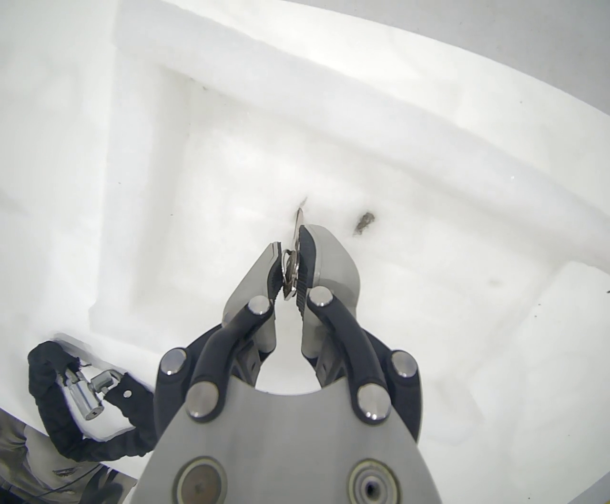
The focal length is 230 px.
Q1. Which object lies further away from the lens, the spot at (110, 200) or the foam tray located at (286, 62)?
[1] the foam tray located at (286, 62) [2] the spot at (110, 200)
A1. 2

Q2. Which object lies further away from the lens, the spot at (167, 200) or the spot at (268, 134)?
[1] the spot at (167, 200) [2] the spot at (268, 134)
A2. 1

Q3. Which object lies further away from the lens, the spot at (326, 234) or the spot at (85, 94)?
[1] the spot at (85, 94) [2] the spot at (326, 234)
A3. 1

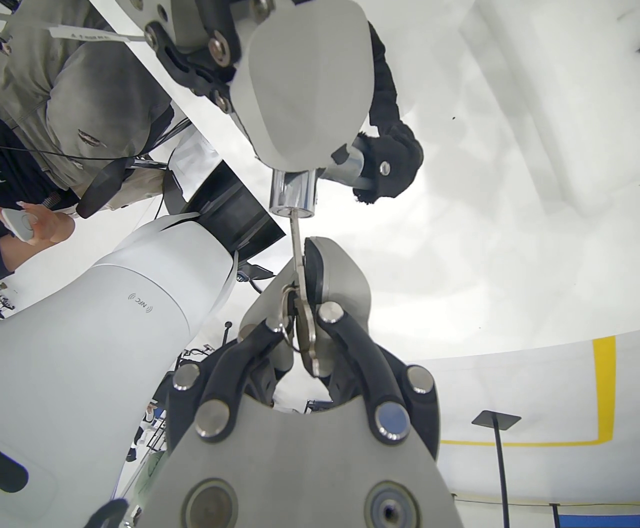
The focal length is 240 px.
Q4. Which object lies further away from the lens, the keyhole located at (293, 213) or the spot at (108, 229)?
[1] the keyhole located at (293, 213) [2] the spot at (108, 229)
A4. 2

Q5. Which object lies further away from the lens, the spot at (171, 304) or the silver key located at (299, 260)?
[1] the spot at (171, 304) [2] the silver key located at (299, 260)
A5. 1

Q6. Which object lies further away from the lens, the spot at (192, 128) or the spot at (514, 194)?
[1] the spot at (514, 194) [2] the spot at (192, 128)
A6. 2

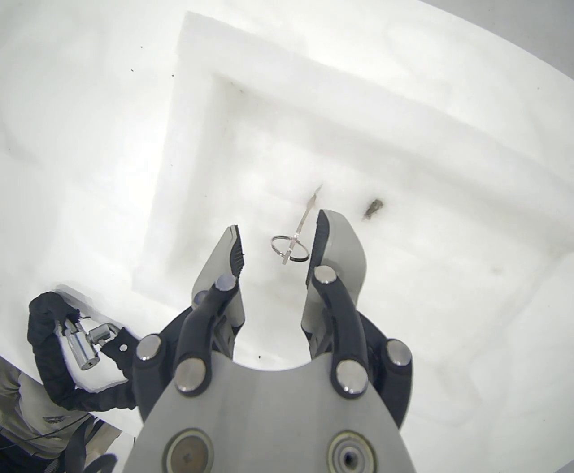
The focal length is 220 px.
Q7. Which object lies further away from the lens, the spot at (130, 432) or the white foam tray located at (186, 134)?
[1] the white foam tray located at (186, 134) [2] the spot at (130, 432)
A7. 2

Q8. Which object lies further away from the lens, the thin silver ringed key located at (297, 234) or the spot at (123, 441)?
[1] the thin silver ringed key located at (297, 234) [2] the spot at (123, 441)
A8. 2

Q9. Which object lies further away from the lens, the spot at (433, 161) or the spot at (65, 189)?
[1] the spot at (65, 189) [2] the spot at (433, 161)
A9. 1

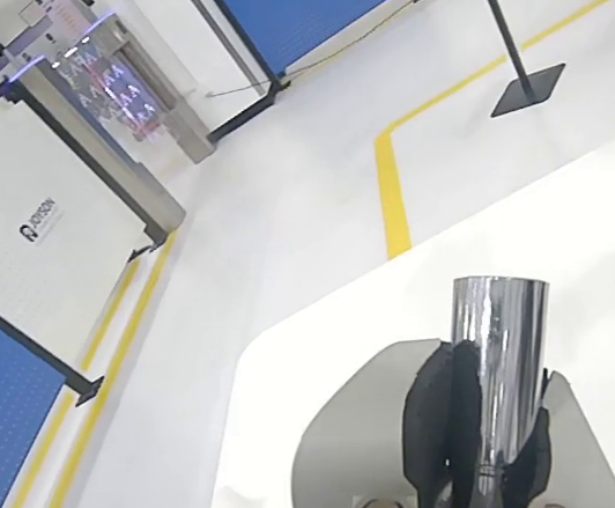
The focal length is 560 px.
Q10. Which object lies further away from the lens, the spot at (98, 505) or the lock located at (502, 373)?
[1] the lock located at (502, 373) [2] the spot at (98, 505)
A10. 2

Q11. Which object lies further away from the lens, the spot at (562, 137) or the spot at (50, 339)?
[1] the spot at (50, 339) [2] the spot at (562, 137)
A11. 1

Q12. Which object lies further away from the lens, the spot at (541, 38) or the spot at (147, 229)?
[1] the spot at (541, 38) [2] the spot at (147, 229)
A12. 2

